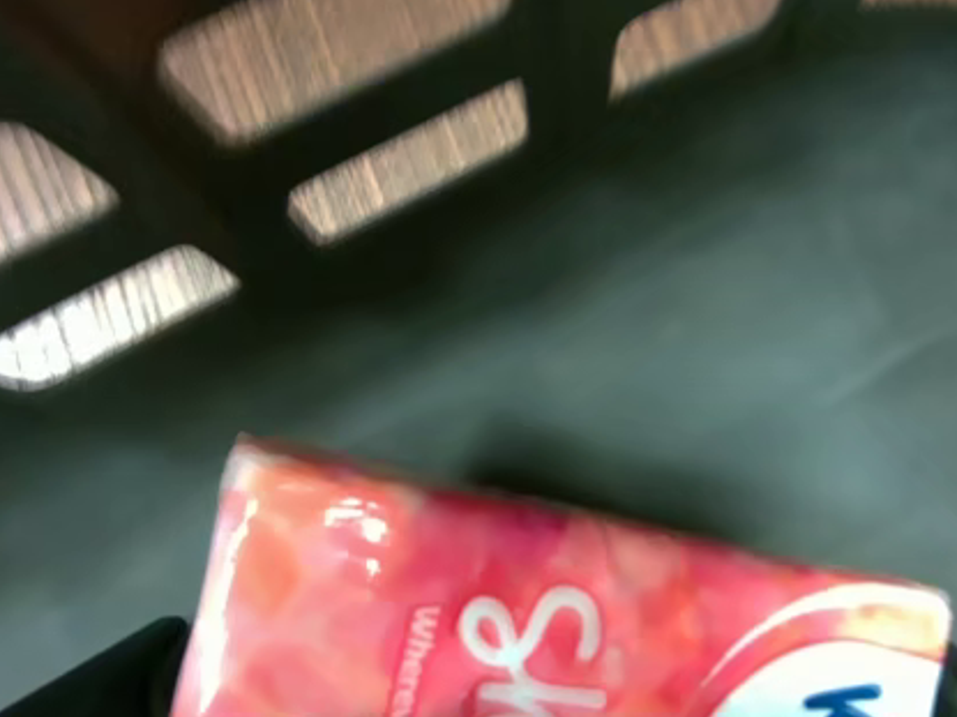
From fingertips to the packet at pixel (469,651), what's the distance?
Estimated at 3.0 centimetres.
